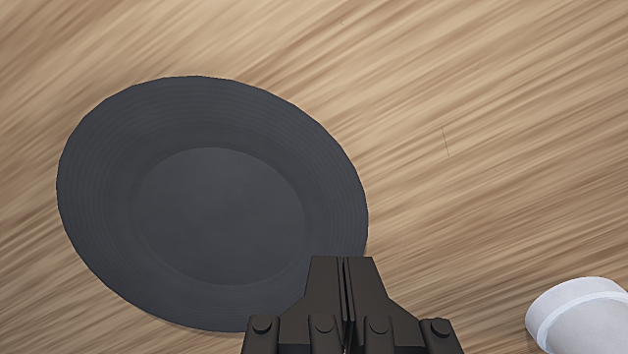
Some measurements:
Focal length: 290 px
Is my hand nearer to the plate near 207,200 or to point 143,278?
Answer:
plate
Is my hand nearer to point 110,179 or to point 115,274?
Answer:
point 110,179
